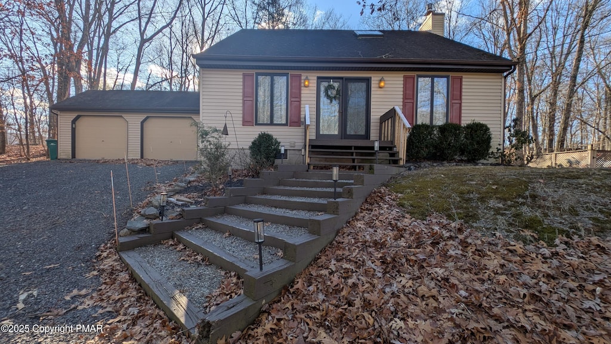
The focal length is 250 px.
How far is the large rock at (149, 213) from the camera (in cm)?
442.6
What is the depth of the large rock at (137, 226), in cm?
416.8
